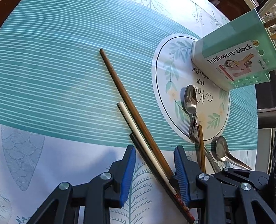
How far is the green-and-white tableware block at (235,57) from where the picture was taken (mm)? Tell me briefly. The estimated depth of the green-and-white tableware block at (235,57) from the camera is 163 mm.
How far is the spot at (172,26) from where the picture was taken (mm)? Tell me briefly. The estimated depth of the spot at (172,26) from the camera is 215 mm.
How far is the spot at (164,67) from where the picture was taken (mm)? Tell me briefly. The estimated depth of the spot at (164,67) from the camera is 195 mm.
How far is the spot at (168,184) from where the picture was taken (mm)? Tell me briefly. The estimated depth of the spot at (168,184) from the camera is 168 mm.
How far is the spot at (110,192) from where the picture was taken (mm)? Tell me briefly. The estimated depth of the spot at (110,192) from the camera is 71 mm.
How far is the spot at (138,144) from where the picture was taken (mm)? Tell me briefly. The estimated depth of the spot at (138,144) from the camera is 163 mm.
